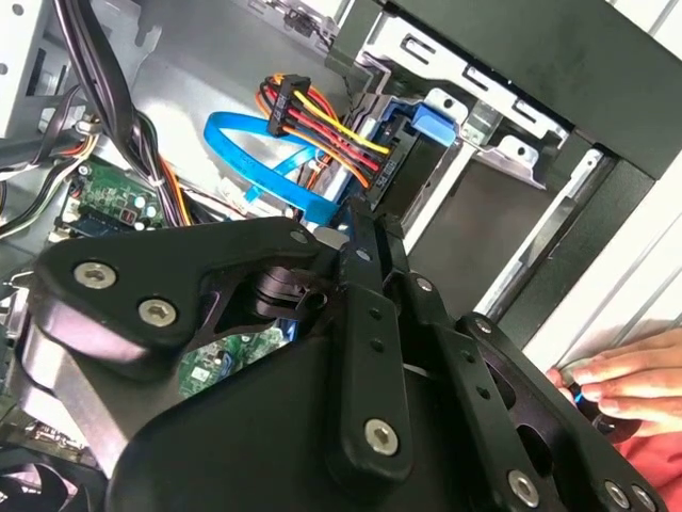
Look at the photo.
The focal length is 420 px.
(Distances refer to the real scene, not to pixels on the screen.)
d(the spot at pixel x=553, y=374, the spot at pixel x=538, y=168): 30.4 cm
farthest of the spot at pixel x=553, y=374 and the spot at pixel x=343, y=492: the spot at pixel x=553, y=374
the spot at pixel x=538, y=168/the spot at pixel x=134, y=272 closer to camera: the spot at pixel x=134, y=272
the spot at pixel x=677, y=179 to the spot at pixel x=187, y=448 dist: 42.5 cm
the spot at pixel x=677, y=179 distance from viewpoint: 34.5 cm
line length the spot at pixel x=134, y=272 to the spot at pixel x=343, y=492: 5.0 cm
